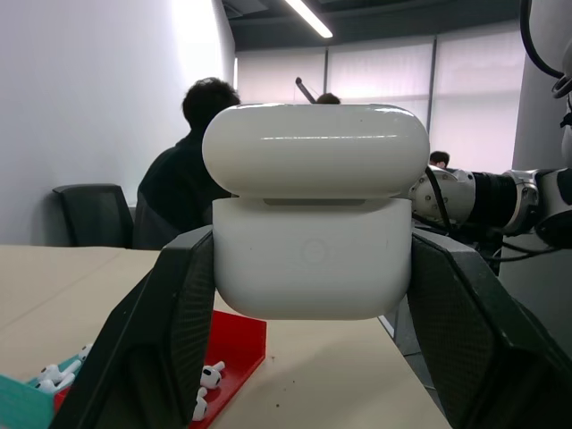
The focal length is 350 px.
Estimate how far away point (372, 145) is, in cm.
7.6
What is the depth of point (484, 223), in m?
0.341
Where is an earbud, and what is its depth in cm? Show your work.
Pixel: (211, 377)
Edges: (208, 388), (214, 365)
Size in the image = √((214 - 208)² + (388 - 365)²) = 24 px
Actual size ≈ 2.0 cm
Distance from the camera = focal length · actual size / size in the image = 350 · 2.0 / 24 = 29.2 cm
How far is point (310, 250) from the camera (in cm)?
8.5
